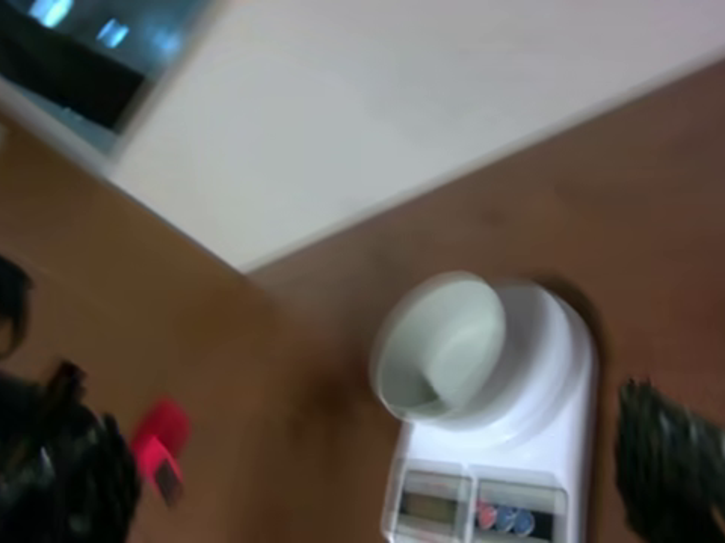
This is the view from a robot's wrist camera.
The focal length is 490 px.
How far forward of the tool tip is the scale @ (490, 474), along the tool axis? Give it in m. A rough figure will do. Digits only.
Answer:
0.18
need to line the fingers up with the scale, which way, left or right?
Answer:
right
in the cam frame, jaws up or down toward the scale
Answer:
down
